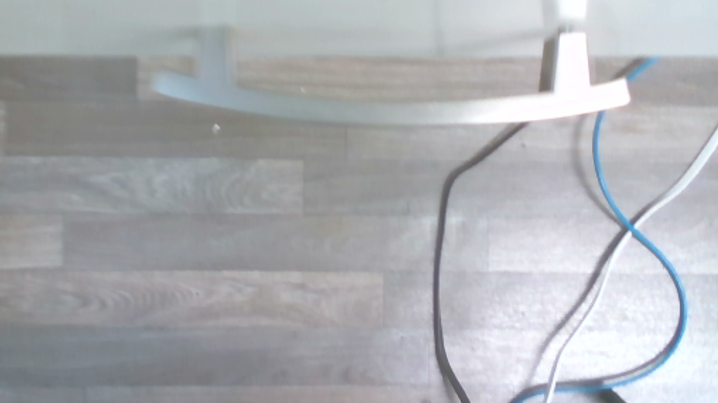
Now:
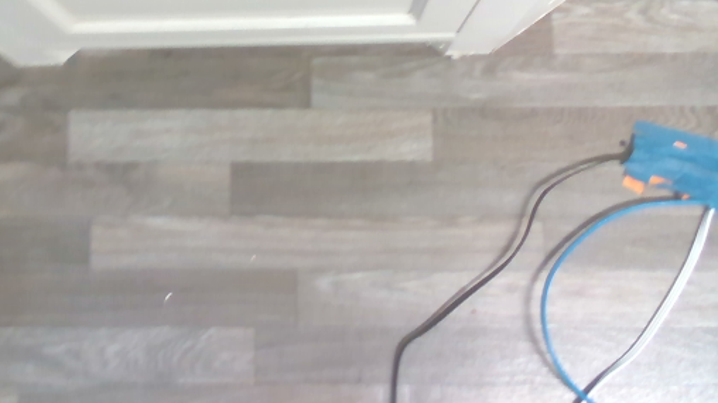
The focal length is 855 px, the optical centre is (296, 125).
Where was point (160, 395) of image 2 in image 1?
[208, 224]
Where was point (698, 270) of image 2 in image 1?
out of view
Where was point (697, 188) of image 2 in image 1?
out of view
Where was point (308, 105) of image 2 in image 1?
out of view
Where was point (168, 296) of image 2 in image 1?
[216, 127]
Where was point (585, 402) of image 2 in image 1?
[631, 233]
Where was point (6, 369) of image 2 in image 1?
[51, 198]
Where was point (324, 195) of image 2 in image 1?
hidden
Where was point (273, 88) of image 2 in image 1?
out of view
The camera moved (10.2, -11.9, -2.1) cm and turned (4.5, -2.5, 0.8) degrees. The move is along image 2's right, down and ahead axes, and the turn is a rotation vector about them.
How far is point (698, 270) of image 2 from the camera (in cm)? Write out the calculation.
Same point in image 1: out of view, so can't triangulate
Estimated depth ≈ 100.7 cm
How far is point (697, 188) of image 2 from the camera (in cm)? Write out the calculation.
Same point in image 1: out of view, so can't triangulate
Estimated depth ≈ 101.6 cm
